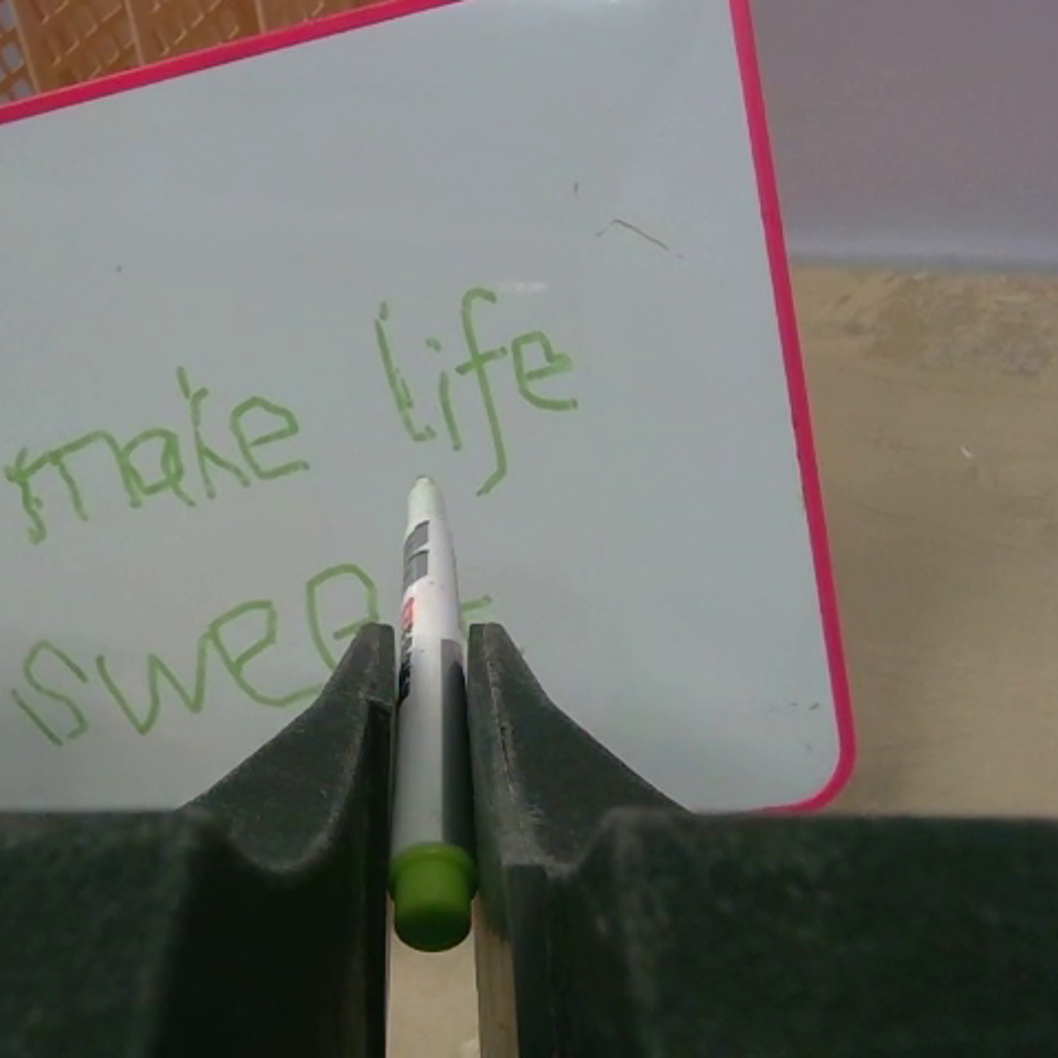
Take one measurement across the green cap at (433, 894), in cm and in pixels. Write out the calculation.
Physical size ~ 1.0 cm
Edges: (433, 845), (433, 951)
Size in the image = 951 - 845 = 106 px
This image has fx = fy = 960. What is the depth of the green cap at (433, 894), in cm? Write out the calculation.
Distance = focal length * physical size / size in the image = 960 * 1.0 / 106 = 9.1 cm
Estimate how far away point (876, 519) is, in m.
0.454
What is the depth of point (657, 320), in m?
0.312
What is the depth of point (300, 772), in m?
0.088
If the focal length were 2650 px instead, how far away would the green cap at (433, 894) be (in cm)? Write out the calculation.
Distance = focal length * physical size / size in the image = 2650 * 1.0 / 106 = 25.0 cm
